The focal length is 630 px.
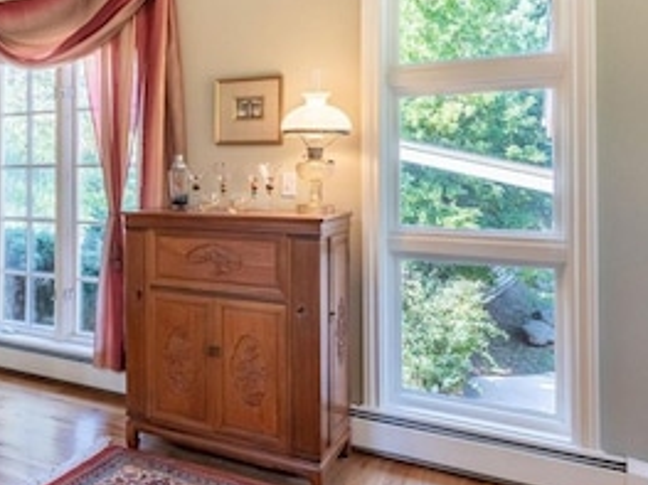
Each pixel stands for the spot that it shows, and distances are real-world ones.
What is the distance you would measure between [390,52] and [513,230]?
3.01ft

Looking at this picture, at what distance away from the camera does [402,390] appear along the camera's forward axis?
10.1ft

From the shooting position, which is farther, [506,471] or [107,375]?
[107,375]

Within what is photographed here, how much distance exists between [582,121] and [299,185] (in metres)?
1.13

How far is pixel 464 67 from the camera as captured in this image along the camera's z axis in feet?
9.42

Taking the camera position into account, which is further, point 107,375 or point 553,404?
point 107,375

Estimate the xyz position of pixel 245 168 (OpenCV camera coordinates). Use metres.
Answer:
(-0.42, -0.37, 3.14)

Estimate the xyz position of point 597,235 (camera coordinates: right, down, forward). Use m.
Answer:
(0.97, -0.04, 2.74)

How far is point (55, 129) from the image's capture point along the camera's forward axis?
11.7 ft

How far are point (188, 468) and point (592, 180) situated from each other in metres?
1.95

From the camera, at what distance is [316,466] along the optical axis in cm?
254

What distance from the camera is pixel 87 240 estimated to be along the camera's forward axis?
359 cm

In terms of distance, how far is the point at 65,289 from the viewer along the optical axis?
3617 mm

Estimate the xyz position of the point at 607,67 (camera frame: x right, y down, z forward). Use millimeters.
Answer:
(1001, -669, 2683)

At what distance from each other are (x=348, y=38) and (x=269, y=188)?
2.54ft

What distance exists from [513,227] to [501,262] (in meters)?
0.15

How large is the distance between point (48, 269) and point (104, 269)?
0.68m

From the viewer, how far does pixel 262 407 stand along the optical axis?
102 inches

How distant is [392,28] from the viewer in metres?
2.94

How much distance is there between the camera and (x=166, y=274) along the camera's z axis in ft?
8.80
